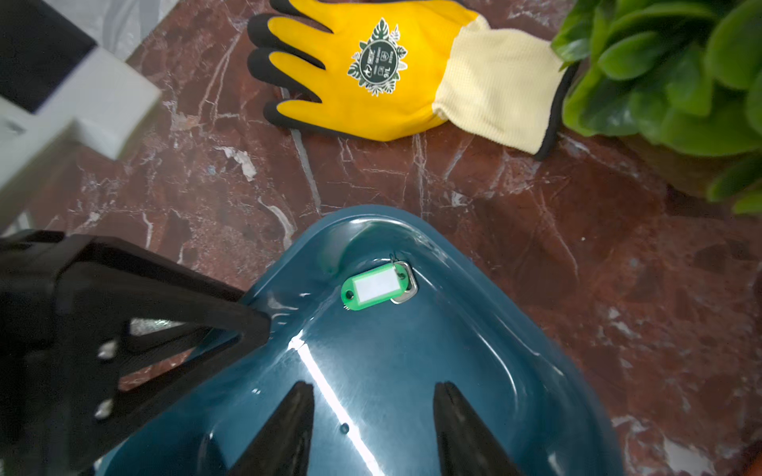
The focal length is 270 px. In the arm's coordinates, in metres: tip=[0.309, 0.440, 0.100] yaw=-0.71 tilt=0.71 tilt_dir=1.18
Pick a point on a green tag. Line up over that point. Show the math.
Green tag: at (377, 286)
Going straight down, the gripper lands at: (407, 351)
Offset right in the picture ~ -0.018 m
Offset up in the picture ~ 0.038 m
Picture right, in the arm's axes = (cos(yaw), sin(yaw)) = (cos(-0.71), sin(-0.71)) = (0.758, -0.652)
Picture up, in the arm's axes = (-sin(yaw), cos(yaw)) = (0.652, 0.758)
Move = offset right * picture right + offset up * picture up = -0.018 * (0.758, -0.652) + 0.038 * (0.652, 0.758) = (0.011, 0.041) m
Target = tip + move = (0.309, 0.440) + (0.011, 0.041) = (0.320, 0.481) m
Length of the move = sqrt(0.011**2 + 0.041**2) = 0.042 m
Lined up already (within 0.02 m)? 0.042 >= 0.02, so no
